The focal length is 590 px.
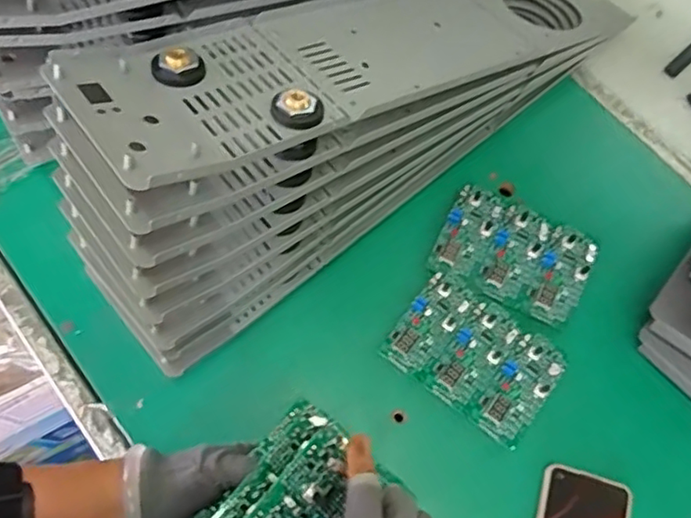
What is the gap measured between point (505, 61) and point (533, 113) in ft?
0.43

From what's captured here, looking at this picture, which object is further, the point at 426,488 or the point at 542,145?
the point at 542,145

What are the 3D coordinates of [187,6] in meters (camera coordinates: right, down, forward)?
(-0.145, -0.232, 0.547)

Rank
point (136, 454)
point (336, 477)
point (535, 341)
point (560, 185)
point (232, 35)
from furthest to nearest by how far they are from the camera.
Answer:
point (560, 185) → point (535, 341) → point (232, 35) → point (136, 454) → point (336, 477)

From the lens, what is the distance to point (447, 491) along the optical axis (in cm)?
50.5

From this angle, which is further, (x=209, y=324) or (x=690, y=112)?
(x=690, y=112)

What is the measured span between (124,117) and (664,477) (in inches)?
21.05

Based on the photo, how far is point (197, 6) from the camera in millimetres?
553

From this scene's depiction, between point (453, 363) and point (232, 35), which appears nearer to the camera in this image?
point (232, 35)

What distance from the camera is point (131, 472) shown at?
41.5cm

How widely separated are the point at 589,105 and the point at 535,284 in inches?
9.16

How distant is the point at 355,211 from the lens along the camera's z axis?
53.0cm

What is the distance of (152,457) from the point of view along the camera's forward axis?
16.67 inches

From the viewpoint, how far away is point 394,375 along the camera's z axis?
54.8 centimetres

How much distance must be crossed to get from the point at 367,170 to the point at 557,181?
25.4cm

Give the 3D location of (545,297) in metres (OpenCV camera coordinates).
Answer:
(0.192, 0.037, 0.557)

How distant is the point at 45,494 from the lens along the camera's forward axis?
1.246 ft

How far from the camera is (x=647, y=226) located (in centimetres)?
61.6

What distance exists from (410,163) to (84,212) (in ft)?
0.90

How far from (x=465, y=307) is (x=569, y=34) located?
0.30 meters

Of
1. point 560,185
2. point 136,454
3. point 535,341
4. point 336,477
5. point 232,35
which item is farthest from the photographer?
point 560,185

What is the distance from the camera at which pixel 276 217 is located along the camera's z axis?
463 mm

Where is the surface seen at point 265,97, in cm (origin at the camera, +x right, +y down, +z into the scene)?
(-5.9, -12.0, 43.8)
